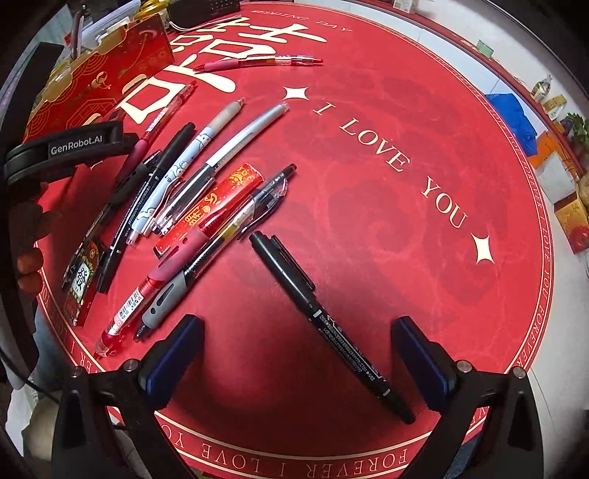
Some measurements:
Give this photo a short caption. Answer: Robot gripper reaching toward a pen
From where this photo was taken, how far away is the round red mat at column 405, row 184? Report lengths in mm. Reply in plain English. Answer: Depth: 136 mm.
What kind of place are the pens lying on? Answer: A round tabletop with a printed cover
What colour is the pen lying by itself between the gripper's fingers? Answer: The pen between the gripper's fingers is black.
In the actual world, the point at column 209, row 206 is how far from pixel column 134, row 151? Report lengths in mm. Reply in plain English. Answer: They're about 99 mm apart.
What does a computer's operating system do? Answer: It manages the computer's hardware and lets other programs run.
